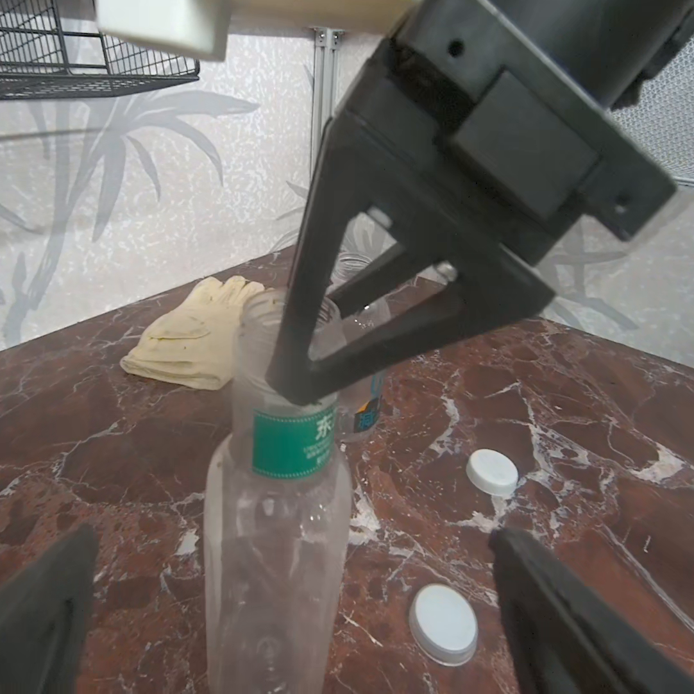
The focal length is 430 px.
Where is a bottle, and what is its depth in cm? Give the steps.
Position in the image: (278, 497)
Edges: (205, 491), (351, 491)
Size in pixels = 351 − 205 = 146 px
Actual size ≈ 5.7 cm
Distance = focal length × actual size / size in pixels = 430 × 5.7 / 146 = 16.8 cm
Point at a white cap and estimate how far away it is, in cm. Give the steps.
Position in the image: (440, 615)
Edges: (410, 625), (477, 625)
Size in pixels = 477 − 410 = 67 px
Actual size ≈ 4.1 cm
Distance = focal length × actual size / size in pixels = 430 × 4.1 / 67 = 26.3 cm
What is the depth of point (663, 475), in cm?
38.7
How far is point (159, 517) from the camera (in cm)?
34.0
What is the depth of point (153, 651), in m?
0.263
